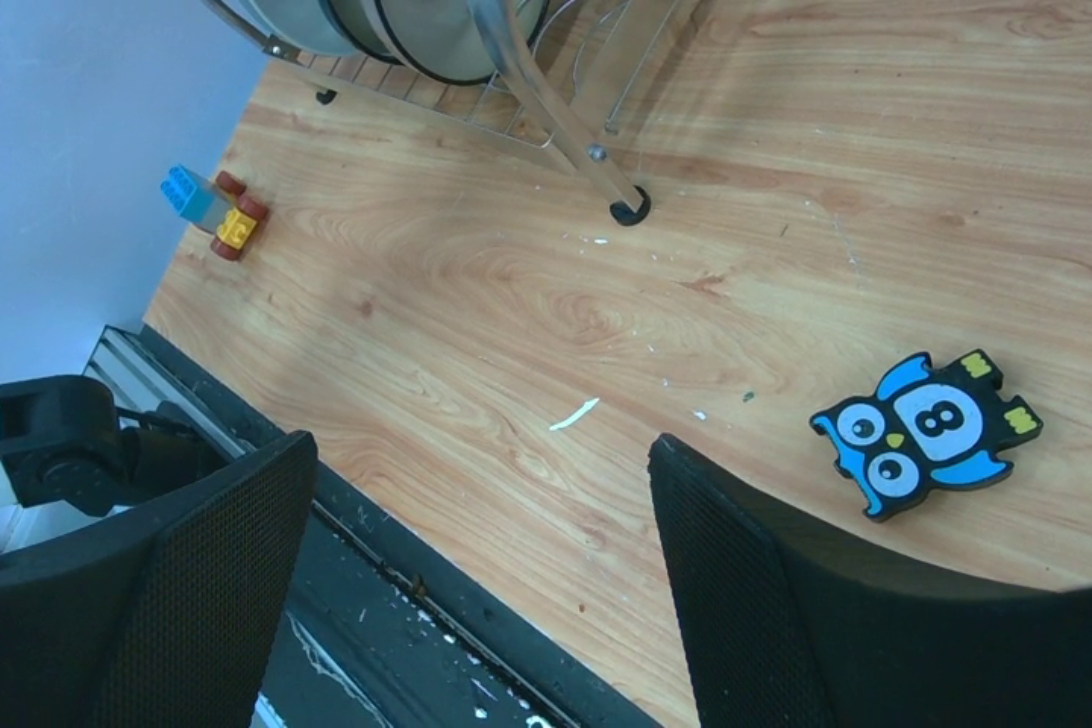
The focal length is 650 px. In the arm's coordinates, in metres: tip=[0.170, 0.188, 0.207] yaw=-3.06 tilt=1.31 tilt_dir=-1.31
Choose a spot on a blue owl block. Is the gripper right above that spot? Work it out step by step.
Blue owl block: pixel (916, 436)
Where the gripper would land: (735, 537)
Gap right in the image ≈ 0.082 m
Gap up in the image ≈ 0.030 m
Image right, in the arm's axes = (cos(yaw), sin(yaw)) = (cos(-3.06), sin(-3.06)) = (-0.997, -0.082)
Image up, in the arm's axes = (-sin(yaw), cos(yaw)) = (0.082, -0.997)
Move = gap right × image right + gap up × image up = 0.082 × (-0.997, -0.082) + 0.030 × (0.082, -0.997) = (-0.079, -0.037) m
Goal = tip + move = (0.170, 0.188) + (-0.079, -0.037) = (0.091, 0.151) m
Length of the move = √((-0.079)² + (-0.037)²) = 0.087 m
Lined up (within 0.02 m)? 0.087 ≥ 0.02, so no
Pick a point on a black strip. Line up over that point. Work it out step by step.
Black strip: pixel (528, 666)
Where the gripper would land: (735, 537)
Gap right in the image ≈ -0.116 m
Gap up in the image ≈ -0.058 m
Image right, in the arm's axes = (cos(yaw), sin(yaw)) = (cos(-3.06), sin(-3.06)) = (-0.997, -0.082)
Image up, in the arm's axes = (-sin(yaw), cos(yaw)) = (0.082, -0.997)
Move = gap right × image right + gap up × image up = -0.116 × (-0.997, -0.082) + (-0.058) × (0.082, -0.997) = (0.111, 0.067) m
Goal = tip + move = (0.170, 0.188) + (0.111, 0.067) = (0.281, 0.255) m
Length of the move = √(0.111² + 0.067²) = 0.130 m
Lined up already (within 0.02 m)? 0.130 ≥ 0.02, so no
